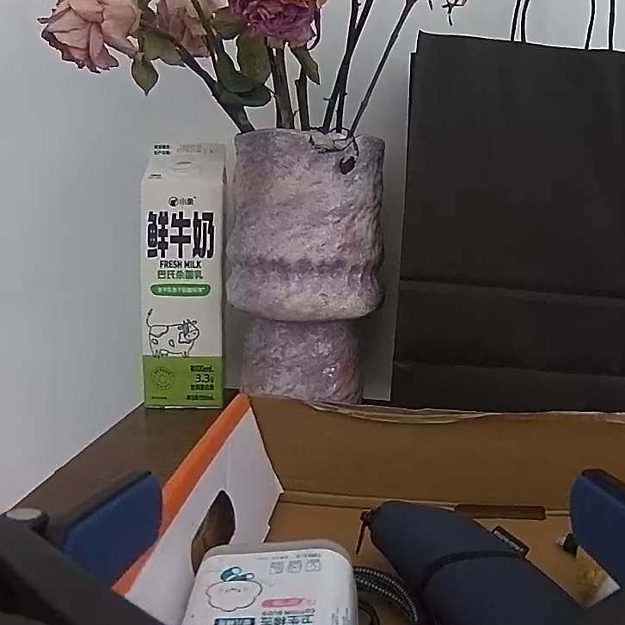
<question>Would tapping the milk carton at pixel (183,181) from the left move it closer to the middle of the image?</question>
<answer>yes</answer>
<question>For someone behind the camera facing the same way, is the milk carton at pixel (183,181) on their left-hand side?</question>
<answer>yes</answer>
